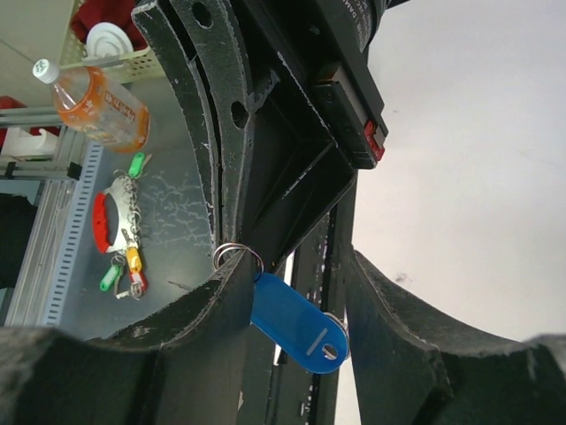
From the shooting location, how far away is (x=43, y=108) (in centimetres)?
82.6

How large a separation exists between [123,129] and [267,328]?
0.60m

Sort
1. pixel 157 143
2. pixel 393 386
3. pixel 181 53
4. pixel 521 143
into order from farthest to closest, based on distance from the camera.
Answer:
pixel 157 143, pixel 521 143, pixel 181 53, pixel 393 386

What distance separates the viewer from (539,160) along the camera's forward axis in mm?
498

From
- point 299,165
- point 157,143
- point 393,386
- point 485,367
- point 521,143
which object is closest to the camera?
point 485,367

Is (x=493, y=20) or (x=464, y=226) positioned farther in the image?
(x=493, y=20)

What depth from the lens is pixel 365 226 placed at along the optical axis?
556 millimetres

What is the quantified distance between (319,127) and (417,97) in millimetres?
488

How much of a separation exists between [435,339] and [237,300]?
0.06 m

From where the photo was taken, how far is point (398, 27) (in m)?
0.62

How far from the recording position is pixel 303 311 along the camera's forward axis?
0.16 m

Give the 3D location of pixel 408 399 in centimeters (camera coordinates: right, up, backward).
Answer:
(2.1, -3.1, -6.1)

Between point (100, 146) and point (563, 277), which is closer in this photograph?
point (563, 277)

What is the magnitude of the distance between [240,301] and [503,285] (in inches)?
18.65

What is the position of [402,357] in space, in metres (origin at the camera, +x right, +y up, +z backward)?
(0.021, -0.025, -0.064)

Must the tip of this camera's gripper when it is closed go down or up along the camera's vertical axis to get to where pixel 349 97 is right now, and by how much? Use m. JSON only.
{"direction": "up", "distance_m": 0.062}

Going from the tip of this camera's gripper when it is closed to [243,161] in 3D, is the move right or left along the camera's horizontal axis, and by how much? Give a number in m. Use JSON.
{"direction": "left", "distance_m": 0.020}

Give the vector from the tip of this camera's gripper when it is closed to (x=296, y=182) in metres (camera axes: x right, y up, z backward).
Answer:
(0.000, 0.029, -0.010)

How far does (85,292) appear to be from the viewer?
67.8cm

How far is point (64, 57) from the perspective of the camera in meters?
0.74

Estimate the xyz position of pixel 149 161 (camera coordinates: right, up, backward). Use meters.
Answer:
(-0.241, 0.093, -0.706)

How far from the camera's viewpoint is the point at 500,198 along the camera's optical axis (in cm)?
50.3

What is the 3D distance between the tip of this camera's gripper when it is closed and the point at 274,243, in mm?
18

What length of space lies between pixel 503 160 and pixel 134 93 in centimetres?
66.9

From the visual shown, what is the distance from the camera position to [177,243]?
64.2cm

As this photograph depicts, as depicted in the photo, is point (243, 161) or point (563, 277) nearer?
point (243, 161)

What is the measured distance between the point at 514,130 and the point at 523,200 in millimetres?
103
